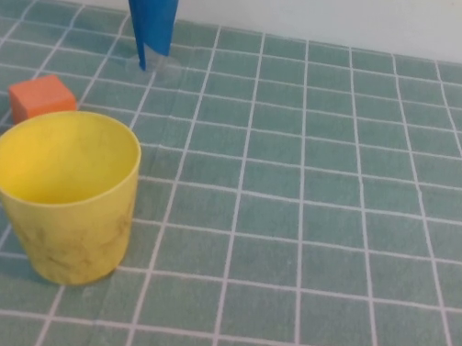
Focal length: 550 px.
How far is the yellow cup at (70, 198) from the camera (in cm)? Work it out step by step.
True span ≈ 9.3 cm
Edges: (70, 109), (70, 284)
Apparent span = 284 - 109 = 175 px
Distance = focal length · true span / apparent span = 550 · 9.3 / 175 = 29.2 cm
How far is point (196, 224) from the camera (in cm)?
34.5
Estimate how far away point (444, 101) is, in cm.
49.4
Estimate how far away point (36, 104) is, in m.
0.353
